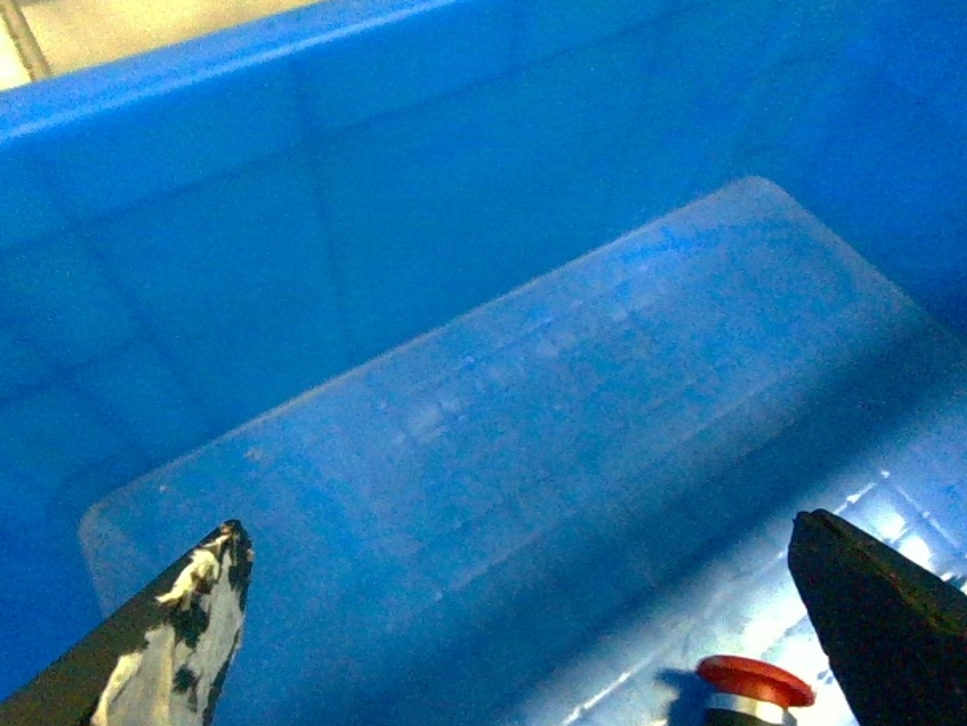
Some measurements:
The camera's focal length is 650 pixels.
Input: With respect to the gripper, is the blue box at <346, 187> located on the left or on the right? Use a full sentence.
Output: Measured against the claw, the blue box at <346, 187> lies left.
Input: Can you tell me the distance from the gripper's fingers to the red button at <755, 702> (centimeters)? Use a full sentence.
Output: The Euclidean distance from the gripper fingertips to the red button at <755, 702> is 17.7 centimeters.
Input: How far forward must the end effector still travel before its fingertips come level with the blue box at <346, 187> (centimeters)? Use a full sentence.
Output: Depth-wise, along the approach, the blue box at <346, 187> lies in front of the fingers by 14.3 centimeters.
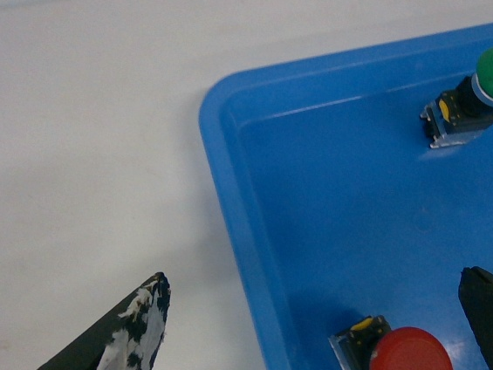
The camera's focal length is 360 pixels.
Input: With respect to the gripper, is the red button at <411, 366> located on the left or on the right? Use a full sentence.
Output: Measured against the claw, the red button at <411, 366> lies right.
Input: How far forward must the end effector still travel before its fingertips come level with the red button at <411, 366> (centimeters)? Use a full sentence.
Output: Depth-wise, along the approach, the red button at <411, 366> lies in front of the fingers by 2.2 centimeters.
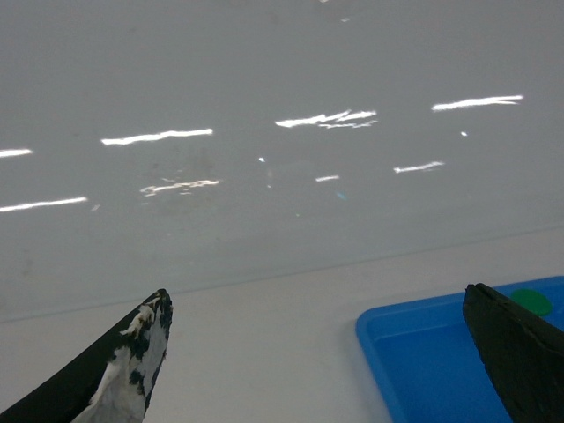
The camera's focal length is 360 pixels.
Input: With respect to the gripper, is the green cap at <531, 300> located on the left or on the right? Use a full sentence.
Output: Measured against the claw, the green cap at <531, 300> lies right.
Input: How far forward must the end effector still travel before its fingertips come level with the tray at <414, 352> (centimeters)? Use a full sentence.
Output: Depth-wise, along the approach, the tray at <414, 352> lies in front of the fingers by 20.6 centimeters.
